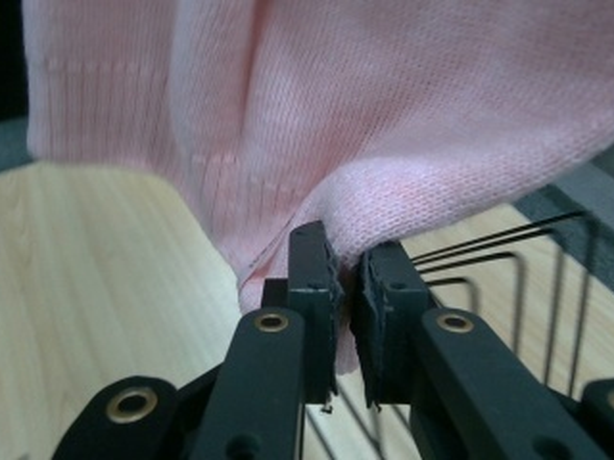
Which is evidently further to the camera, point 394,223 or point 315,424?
point 315,424

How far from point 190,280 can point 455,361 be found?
0.352 metres

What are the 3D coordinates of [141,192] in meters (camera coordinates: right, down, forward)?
(-0.181, -0.041, 0.451)

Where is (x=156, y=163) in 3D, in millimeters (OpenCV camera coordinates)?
(-62, -27, 171)

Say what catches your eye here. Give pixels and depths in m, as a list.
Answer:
- fabric (359, 115): 0.131 m

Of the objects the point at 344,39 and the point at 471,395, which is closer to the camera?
the point at 471,395

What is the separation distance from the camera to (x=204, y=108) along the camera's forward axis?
0.145 m

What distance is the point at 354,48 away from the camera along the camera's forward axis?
125 millimetres

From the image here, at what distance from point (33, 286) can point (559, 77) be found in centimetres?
42.4

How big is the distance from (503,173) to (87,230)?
0.419 meters

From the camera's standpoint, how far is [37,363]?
33.2 centimetres

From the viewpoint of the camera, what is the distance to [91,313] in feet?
1.187

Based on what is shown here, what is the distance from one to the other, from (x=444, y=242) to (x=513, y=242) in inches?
2.96

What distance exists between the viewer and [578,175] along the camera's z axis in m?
1.380

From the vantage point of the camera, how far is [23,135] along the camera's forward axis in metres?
1.356

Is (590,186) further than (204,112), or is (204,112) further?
(590,186)

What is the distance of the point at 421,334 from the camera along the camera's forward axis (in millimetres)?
71

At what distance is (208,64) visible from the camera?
134 millimetres
